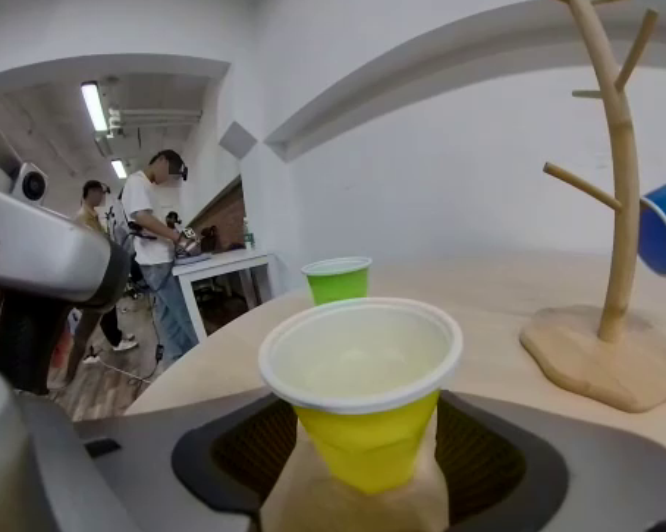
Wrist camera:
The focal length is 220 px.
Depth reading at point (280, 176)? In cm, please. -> 146.9cm
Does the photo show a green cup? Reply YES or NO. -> YES
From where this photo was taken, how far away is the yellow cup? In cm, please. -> 5.4cm
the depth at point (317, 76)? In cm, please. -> 90.9cm
